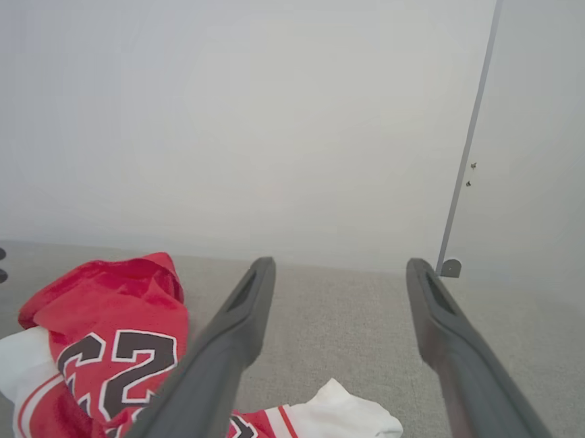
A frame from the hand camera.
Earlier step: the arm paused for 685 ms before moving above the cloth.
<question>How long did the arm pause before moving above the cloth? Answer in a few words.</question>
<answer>685 ms</answer>
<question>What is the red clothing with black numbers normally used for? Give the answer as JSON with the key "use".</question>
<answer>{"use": "worn on the body, typically as sportswear"}</answer>
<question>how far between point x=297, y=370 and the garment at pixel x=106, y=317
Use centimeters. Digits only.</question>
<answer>17.3</answer>
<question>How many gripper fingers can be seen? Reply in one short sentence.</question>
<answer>Two gripper fingers can be seen.</answer>
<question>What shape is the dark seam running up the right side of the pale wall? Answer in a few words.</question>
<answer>A thin, straight line</answer>
